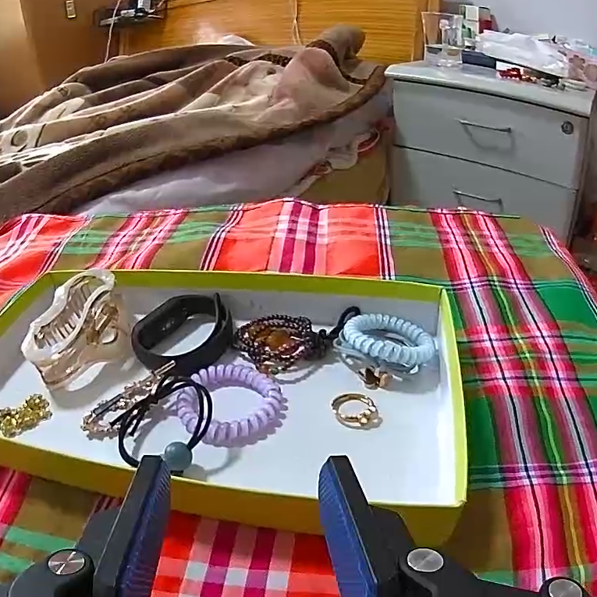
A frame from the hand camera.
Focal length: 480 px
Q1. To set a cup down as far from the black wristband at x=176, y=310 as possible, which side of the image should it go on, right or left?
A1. Right

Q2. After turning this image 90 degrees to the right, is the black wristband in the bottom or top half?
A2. Top

